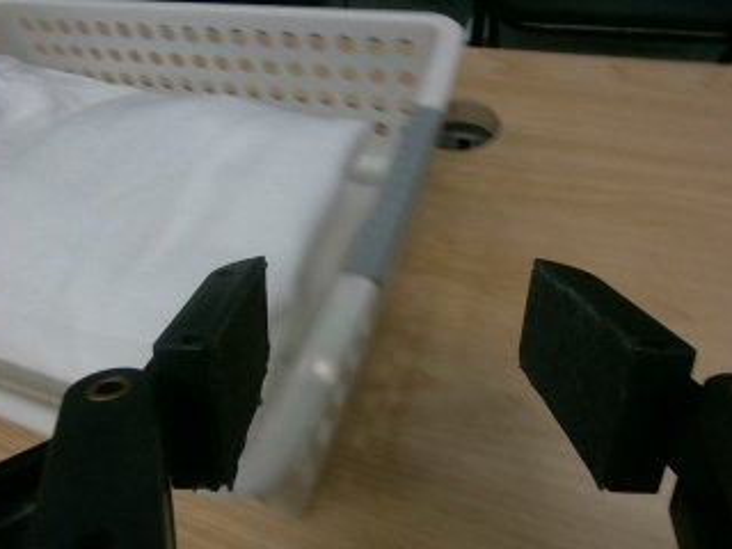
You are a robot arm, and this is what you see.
Between the spot at pixel 422,92 and the spot at pixel 264,44, the one lying at greater depth is the spot at pixel 264,44.
Between the spot at pixel 627,129 and the spot at pixel 444,94, the one lying at greater depth is the spot at pixel 627,129.
Between the spot at pixel 122,490 and the spot at pixel 513,495, the one lying at greater depth is the spot at pixel 513,495.
The distance from the camera to the spot at pixel 492,170 comes out to 0.28 m.
